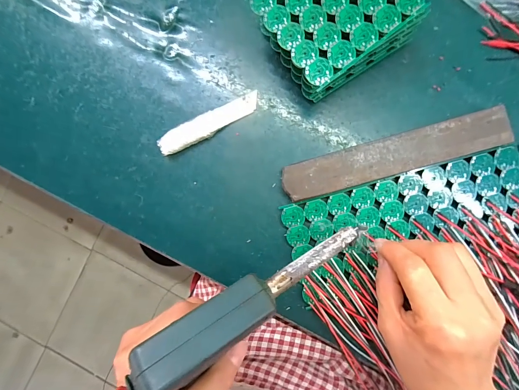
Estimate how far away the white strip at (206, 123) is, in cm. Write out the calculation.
Opposite edges: (159, 147), (257, 99)
Actual span ~ 10.6 cm
Apparent span = sqrt((257 - 159)**2 + (147 - 99)**2) = 109 px
Focal length ~ 280 px
Depth = focal length * actual span / apparent span = 280 * 10.6 / 109 = 27.2 cm
